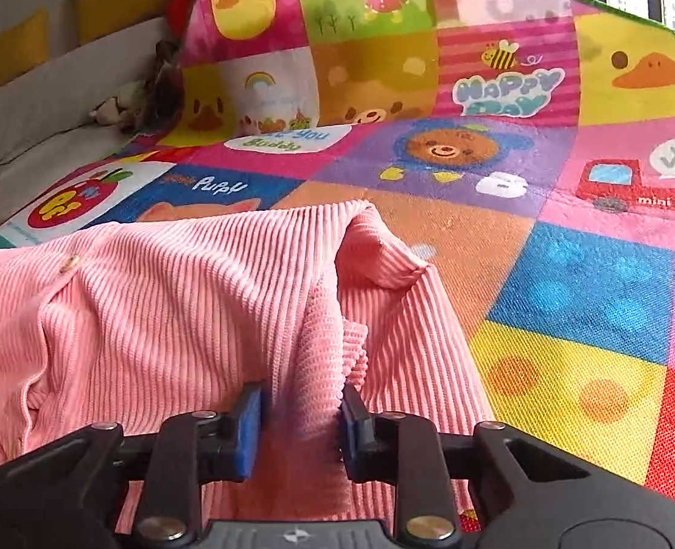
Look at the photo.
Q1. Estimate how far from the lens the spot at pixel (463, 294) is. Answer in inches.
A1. 9.4 in.

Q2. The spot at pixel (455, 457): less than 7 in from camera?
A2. Yes.

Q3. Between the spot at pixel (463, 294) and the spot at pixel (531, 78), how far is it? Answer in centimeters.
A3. 38.1 cm.

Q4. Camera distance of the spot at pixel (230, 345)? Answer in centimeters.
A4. 14.7 cm.

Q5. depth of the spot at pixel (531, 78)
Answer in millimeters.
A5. 479 mm.

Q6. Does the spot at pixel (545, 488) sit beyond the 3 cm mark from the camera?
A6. Yes.

